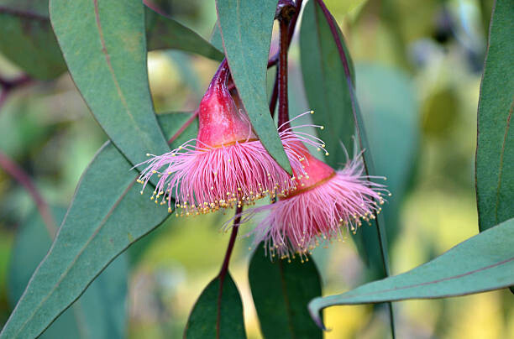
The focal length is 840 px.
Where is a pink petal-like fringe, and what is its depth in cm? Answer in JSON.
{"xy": [222, 174], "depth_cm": 14.8}
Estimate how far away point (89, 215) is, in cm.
15.5
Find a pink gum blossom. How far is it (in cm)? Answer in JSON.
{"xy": [319, 208], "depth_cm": 16.2}
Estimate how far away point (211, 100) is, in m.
0.148
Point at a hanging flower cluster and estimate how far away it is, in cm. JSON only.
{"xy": [260, 176], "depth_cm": 15.1}
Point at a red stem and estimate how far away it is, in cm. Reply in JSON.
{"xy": [283, 75], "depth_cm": 15.5}
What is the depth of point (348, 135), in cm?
18.2
